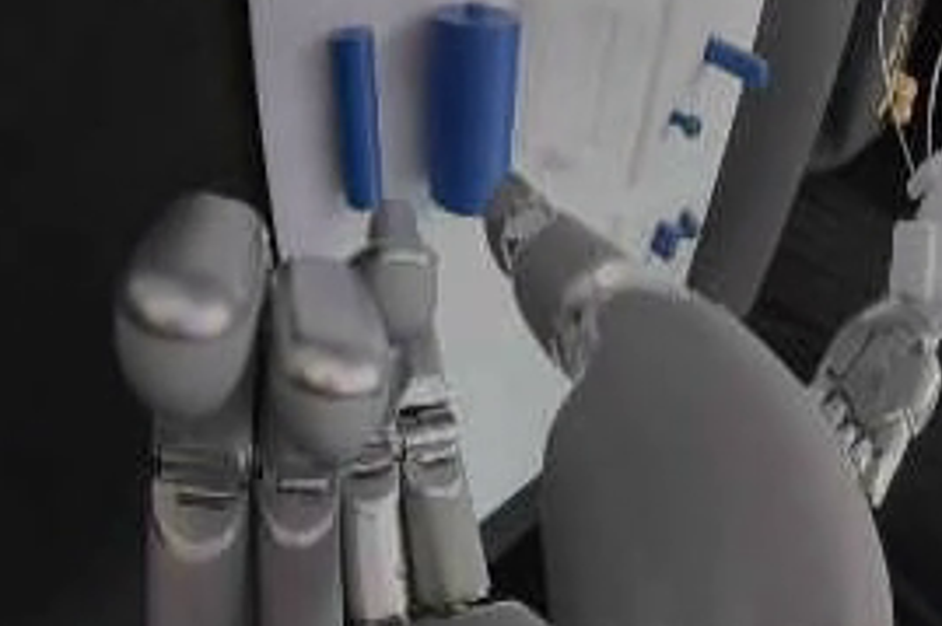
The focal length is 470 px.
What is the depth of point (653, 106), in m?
0.266
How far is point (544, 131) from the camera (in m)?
0.225
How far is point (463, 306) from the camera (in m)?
0.242
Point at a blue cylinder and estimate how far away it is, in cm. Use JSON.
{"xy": [474, 50], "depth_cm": 15.2}
